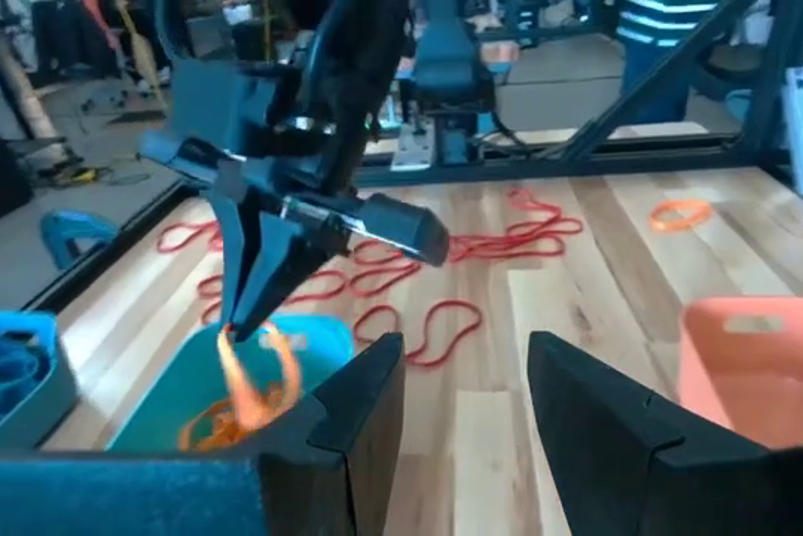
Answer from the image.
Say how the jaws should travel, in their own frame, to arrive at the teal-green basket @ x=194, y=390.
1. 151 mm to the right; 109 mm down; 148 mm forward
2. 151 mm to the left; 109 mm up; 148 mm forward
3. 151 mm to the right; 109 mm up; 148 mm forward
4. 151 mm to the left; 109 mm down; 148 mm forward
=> 4
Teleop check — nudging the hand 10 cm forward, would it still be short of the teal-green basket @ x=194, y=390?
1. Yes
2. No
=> 1
